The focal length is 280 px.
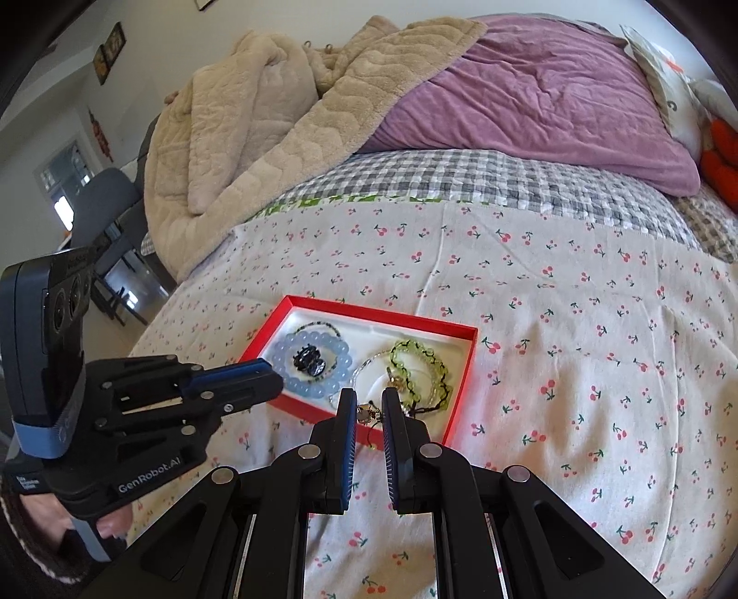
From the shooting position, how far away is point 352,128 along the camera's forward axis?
48.4cm

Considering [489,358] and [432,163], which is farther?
[432,163]

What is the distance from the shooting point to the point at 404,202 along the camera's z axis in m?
0.348

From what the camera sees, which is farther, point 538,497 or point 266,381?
point 266,381

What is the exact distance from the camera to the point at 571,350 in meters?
0.199

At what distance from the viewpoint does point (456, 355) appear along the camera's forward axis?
0.199 metres

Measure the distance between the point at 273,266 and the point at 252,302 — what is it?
0.060 m

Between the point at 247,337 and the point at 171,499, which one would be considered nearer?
the point at 171,499

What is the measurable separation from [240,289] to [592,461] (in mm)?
440

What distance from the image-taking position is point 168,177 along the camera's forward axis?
0.598 m

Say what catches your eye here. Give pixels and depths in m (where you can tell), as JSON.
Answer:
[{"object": "beige blanket", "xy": [276, 115], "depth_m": 0.619}, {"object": "blue bead bracelet", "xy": [288, 355]}, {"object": "chair", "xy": [105, 221]}, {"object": "dark ornament", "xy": [309, 361], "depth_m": 0.219}, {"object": "bedspread", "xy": [600, 369], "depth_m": 0.180}, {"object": "red jewelry box", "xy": [457, 410], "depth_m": 0.158}]

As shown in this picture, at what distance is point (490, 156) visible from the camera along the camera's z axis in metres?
0.395

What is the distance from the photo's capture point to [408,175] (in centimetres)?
38.6

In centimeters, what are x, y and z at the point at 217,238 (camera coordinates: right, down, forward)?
(-31.9, -18.0, 51.5)

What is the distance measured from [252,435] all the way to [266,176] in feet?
1.708

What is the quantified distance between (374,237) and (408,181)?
4.30 inches

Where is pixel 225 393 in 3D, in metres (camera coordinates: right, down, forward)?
(-0.079, 0.038, 0.138)

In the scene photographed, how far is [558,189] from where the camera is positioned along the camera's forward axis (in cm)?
29.8
